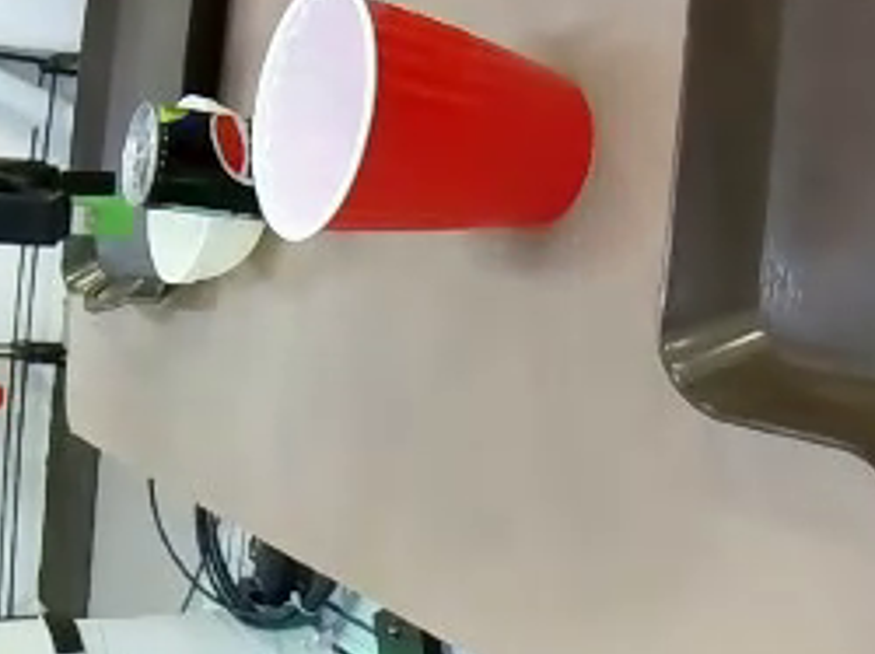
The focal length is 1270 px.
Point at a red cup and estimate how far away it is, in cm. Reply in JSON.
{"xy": [400, 120], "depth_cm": 41.5}
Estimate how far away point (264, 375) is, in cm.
74.0
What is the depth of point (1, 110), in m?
3.83
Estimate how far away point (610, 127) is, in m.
0.46
